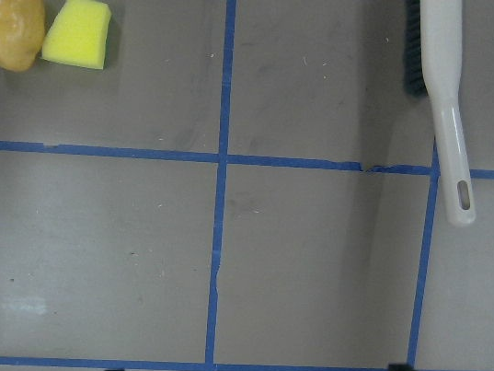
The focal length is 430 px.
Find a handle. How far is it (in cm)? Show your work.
Pixel: (455, 179)
Endpoints: (443, 102), (462, 225)
Span in the image = sqrt((462 - 443)**2 + (225 - 102)**2) = 124 px
Physical span ~ 11.8 cm
Depth = focal length * physical span / span in the image = 430 * 11.8 / 124 = 40.9 cm
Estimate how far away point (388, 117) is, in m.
0.462
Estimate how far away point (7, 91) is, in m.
0.442
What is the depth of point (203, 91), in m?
0.449
